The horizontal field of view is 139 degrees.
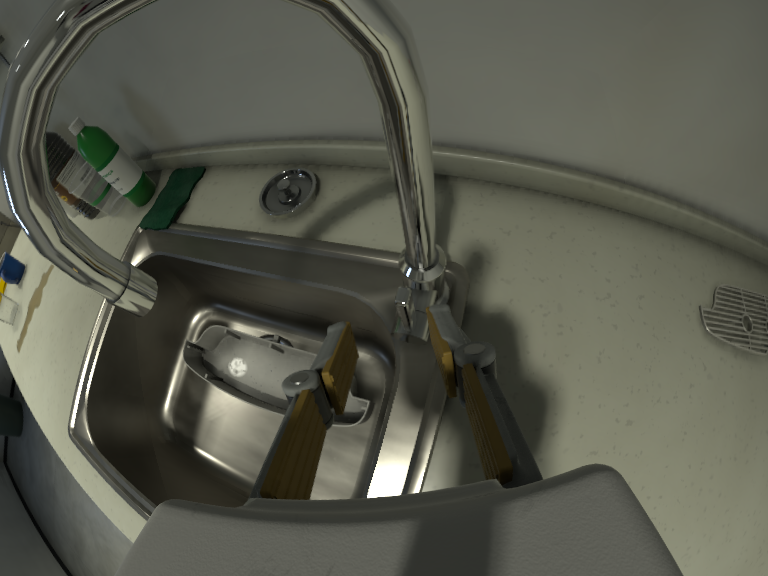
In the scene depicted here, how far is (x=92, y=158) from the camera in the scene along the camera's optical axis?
1.095 feet

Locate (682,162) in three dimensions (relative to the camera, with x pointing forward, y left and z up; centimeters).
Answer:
(22.3, -33.5, 14.1)

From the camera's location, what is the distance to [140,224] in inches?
17.06

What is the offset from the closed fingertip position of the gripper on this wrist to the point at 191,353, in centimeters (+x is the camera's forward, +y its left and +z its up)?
(32.7, 35.4, -8.7)

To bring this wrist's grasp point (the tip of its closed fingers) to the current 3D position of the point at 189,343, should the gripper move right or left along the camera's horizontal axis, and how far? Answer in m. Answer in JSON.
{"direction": "left", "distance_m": 0.354}

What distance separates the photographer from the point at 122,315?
1.333ft

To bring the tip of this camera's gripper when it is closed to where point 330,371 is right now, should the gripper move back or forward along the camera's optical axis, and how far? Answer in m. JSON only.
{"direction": "back", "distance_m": 0.036}

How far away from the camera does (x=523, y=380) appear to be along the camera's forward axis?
270mm

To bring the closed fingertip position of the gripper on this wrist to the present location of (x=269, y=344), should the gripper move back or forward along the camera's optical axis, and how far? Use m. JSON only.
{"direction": "forward", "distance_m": 0.294}

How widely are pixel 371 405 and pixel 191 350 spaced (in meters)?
0.344

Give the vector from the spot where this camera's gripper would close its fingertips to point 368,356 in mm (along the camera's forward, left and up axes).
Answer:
(314, 28, -74)

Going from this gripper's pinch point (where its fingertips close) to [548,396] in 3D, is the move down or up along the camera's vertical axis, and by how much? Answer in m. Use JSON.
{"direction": "down", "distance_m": 0.070}

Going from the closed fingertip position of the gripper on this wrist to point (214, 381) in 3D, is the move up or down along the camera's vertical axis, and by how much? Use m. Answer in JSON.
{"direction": "down", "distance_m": 0.126}

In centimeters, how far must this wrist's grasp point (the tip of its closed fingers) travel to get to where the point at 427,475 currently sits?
16.3

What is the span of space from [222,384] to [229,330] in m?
0.095

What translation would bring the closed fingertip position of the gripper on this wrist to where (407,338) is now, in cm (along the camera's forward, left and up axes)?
(8.6, -1.5, -0.9)

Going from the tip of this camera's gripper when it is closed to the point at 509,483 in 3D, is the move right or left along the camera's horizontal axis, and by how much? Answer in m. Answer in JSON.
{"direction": "right", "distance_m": 0.028}

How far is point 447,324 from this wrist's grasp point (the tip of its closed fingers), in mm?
35

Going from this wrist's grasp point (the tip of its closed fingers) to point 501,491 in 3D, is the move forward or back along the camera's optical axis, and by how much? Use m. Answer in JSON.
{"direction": "back", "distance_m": 0.125}
